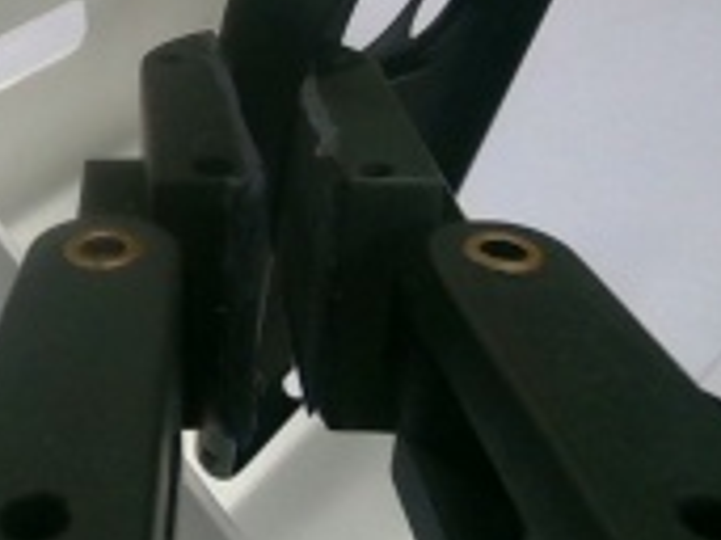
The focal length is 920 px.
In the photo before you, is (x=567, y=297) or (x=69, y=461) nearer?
(x=69, y=461)

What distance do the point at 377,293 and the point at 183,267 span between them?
0.066 ft

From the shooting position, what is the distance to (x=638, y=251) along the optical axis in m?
0.35

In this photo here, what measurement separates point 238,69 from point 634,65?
1.039 ft

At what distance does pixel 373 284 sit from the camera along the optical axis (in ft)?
0.30

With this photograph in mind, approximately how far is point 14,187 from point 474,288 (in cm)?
24.4

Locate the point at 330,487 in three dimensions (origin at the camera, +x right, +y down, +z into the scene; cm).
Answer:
(-1.0, 6.4, 27.9)

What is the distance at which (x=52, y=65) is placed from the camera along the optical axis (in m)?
0.27

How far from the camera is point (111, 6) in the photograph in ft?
0.86

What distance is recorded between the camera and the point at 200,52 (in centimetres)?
10.7

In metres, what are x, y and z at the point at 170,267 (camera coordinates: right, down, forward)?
(-0.017, 0.000, 0.078)

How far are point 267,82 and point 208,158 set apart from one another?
1.8cm

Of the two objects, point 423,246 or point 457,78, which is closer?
point 423,246

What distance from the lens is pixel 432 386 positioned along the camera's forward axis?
87 mm

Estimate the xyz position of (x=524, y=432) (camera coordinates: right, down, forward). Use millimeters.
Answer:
(11, 11, 68)

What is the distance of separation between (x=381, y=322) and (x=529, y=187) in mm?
266

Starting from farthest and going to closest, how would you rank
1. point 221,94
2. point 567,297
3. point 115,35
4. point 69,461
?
point 115,35 → point 221,94 → point 567,297 → point 69,461

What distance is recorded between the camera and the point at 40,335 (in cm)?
6.8

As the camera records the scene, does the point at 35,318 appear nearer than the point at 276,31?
Yes

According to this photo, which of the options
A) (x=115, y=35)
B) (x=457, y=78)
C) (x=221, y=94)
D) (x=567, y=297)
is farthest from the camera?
(x=115, y=35)

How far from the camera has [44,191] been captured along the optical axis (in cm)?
29.8

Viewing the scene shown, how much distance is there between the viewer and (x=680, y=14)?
1.340 feet

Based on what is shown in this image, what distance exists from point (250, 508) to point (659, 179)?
0.652ft
